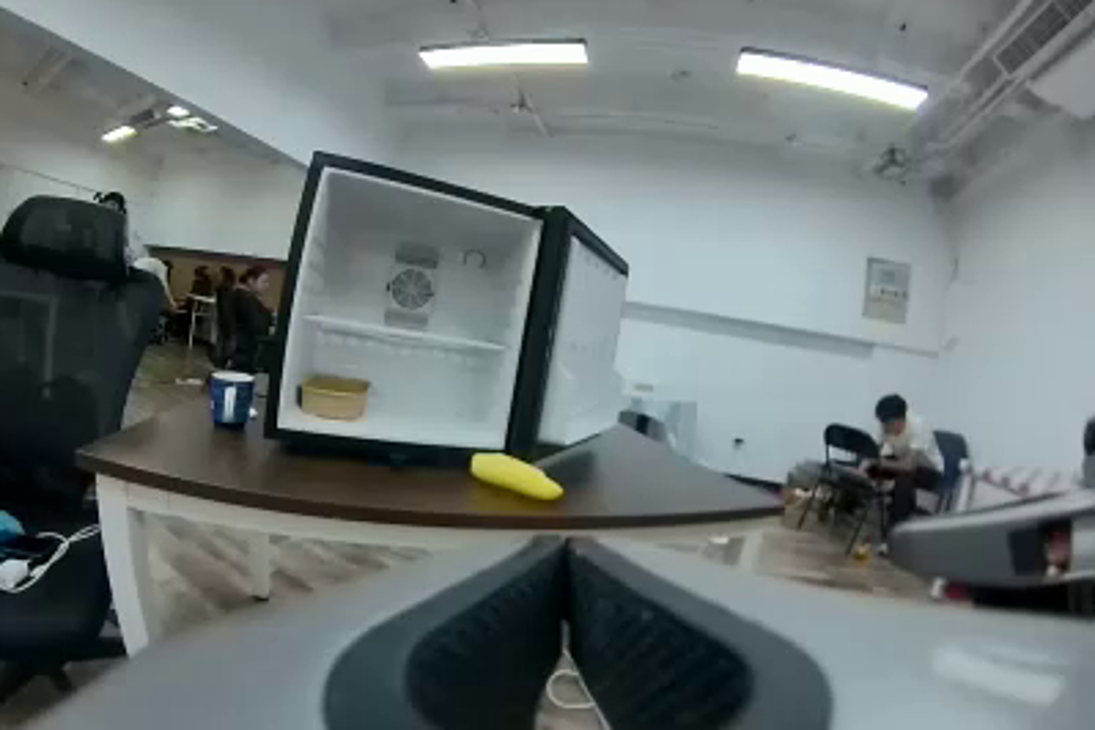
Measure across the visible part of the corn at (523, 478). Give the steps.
True size ≈ 16.7 cm
Endpoints: (470, 461), (564, 491)
Size in the image = √((564 − 470)² + (491 − 461)²) = 99 px
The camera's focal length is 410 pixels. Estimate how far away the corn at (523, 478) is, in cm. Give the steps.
Distance = focal length × true size / size in the image = 410 × 16.7 / 99 = 69.2 cm
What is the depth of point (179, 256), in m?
3.956
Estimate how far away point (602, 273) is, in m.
0.935
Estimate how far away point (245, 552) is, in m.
1.314
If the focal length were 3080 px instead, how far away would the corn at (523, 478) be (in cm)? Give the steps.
Distance = focal length × true size / size in the image = 3080 × 16.7 / 99 = 519.6 cm
